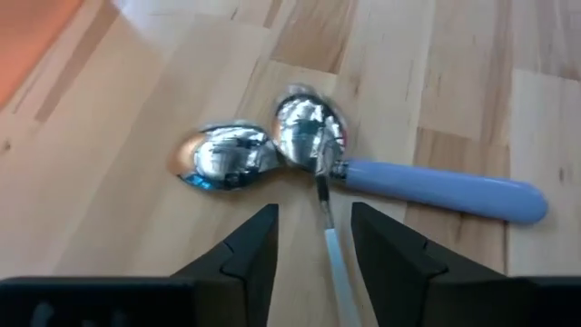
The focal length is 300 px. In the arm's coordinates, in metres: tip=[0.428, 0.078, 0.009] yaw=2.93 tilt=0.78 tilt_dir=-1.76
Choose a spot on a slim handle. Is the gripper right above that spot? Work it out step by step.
Slim handle: at (329, 238)
Going straight down, the gripper lands at: (317, 228)
Error right in the picture: about 0.005 m
Error up in the picture: about -0.004 m
Picture right, in the arm's axes = (cos(yaw), sin(yaw)) = (cos(2.93), sin(2.93)) = (-0.978, 0.210)
Picture up, in the arm's axes = (-sin(yaw), cos(yaw)) = (-0.210, -0.978)
Move = error right * picture right + error up * picture up = 0.005 * (-0.978, 0.210) + (-0.004) * (-0.210, -0.978) = (-0.004, 0.005) m
Goal = tip + move = (0.428, 0.078) + (-0.004, 0.005) = (0.424, 0.083) m
Length of the move = sqrt((-0.004)^2 + 0.005^2) = 0.006 m
Lined up (within 0.02 m)? 0.006 < 0.02, so yes
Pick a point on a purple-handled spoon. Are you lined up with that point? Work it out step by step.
Purple-handled spoon: at (436, 182)
Going straight down, the gripper lands at: (317, 228)
Error right in the picture: about 0.051 m
Error up in the picture: about 0.017 m
Picture right, in the arm's axes = (cos(yaw), sin(yaw)) = (cos(2.93), sin(2.93)) = (-0.978, 0.210)
Picture up, in the arm's axes = (-sin(yaw), cos(yaw)) = (-0.210, -0.978)
Move = error right * picture right + error up * picture up = 0.051 * (-0.978, 0.210) + 0.017 * (-0.210, -0.978) = (-0.053, -0.006) m
Goal = tip + move = (0.428, 0.078) + (-0.053, -0.006) = (0.375, 0.072) m
Length of the move = sqrt((-0.053)^2 + (-0.006)^2) = 0.053 m
Lined up (within 0.02 m)? 0.053 >= 0.02, so no
